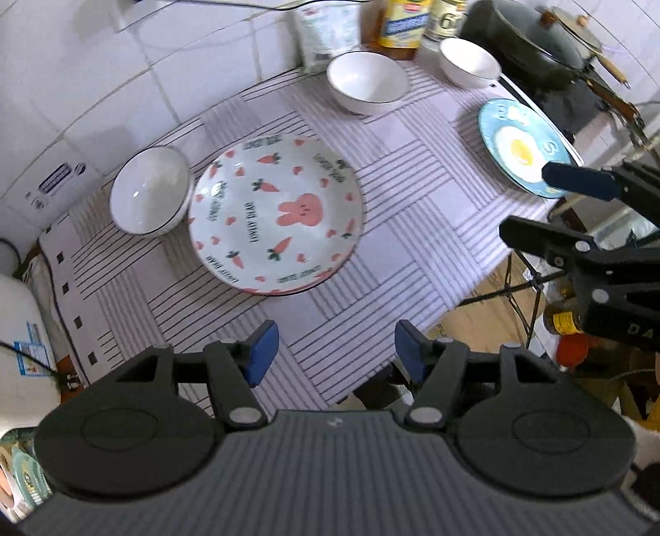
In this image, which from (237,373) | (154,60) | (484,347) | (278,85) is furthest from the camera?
(484,347)

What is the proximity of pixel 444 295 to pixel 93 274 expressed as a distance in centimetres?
46.9

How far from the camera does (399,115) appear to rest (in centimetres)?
43.9

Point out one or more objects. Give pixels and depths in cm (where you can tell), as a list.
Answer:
- blue fried-egg plate (522,146): 43.0 cm
- dark wok (532,41)

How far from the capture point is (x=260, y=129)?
1.340 ft

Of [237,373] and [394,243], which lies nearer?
[237,373]

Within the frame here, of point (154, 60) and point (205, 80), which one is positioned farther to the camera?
point (205, 80)

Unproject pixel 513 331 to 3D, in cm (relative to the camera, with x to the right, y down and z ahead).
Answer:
(71.4, 28.4, 108.3)

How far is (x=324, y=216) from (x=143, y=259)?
0.789 feet

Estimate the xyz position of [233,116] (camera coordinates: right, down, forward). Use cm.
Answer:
(-15.3, -21.6, 41.0)

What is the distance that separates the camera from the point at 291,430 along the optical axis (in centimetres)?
5.8

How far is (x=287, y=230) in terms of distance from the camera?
353mm

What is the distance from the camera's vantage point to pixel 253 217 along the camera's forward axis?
0.351 m

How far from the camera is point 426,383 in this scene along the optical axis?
0.072 meters

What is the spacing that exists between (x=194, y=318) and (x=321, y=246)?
172mm

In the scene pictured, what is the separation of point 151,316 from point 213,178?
18.6 centimetres

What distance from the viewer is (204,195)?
33.5cm

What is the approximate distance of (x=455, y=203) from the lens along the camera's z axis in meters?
0.396
